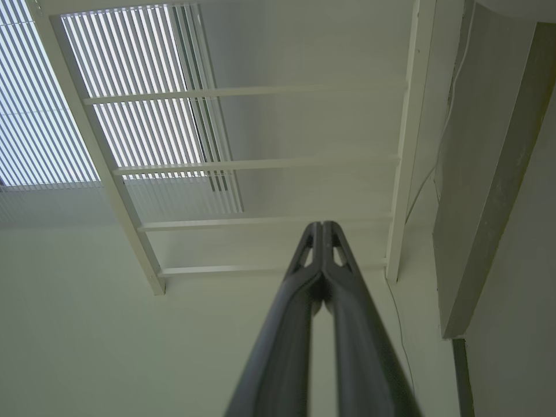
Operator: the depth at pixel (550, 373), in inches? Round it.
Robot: roughly 20 inches
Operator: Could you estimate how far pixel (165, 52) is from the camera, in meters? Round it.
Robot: roughly 0.73 meters
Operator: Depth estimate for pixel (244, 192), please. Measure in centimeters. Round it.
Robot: roughly 106 centimeters
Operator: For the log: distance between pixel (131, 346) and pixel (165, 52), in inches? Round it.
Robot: roughly 37 inches
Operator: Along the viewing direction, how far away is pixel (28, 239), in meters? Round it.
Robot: roughly 1.18 meters
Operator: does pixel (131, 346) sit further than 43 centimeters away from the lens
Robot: yes
